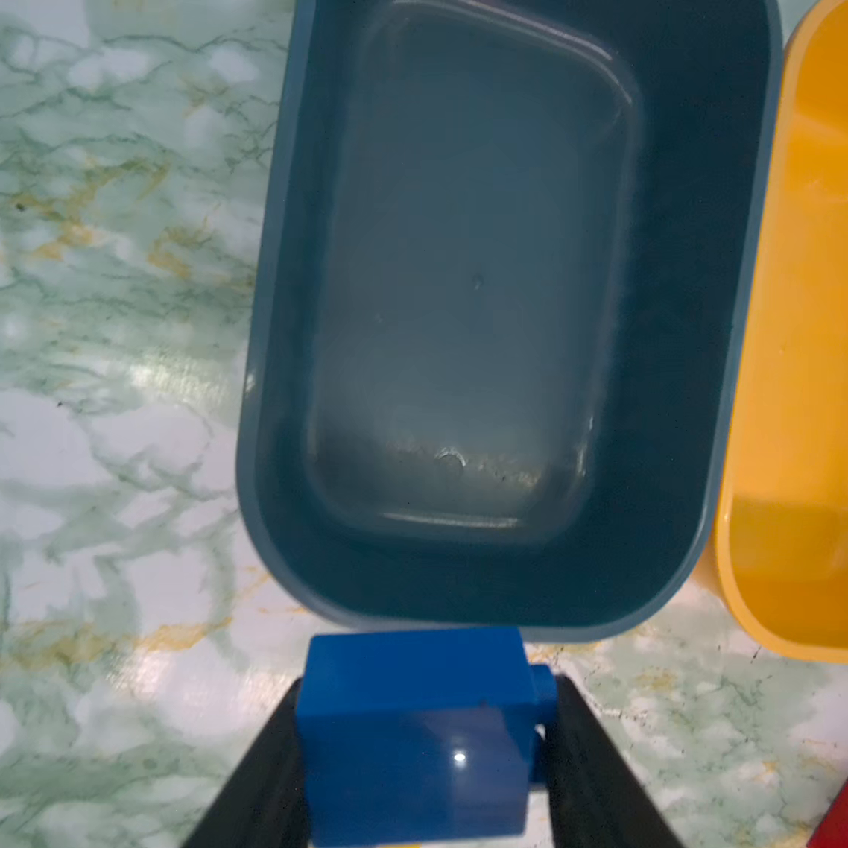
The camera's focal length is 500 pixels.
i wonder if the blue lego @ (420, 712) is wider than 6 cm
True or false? False.
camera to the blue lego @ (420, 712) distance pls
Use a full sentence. In camera coordinates, the blue lego @ (420, 712) has a depth of 3.1 in.
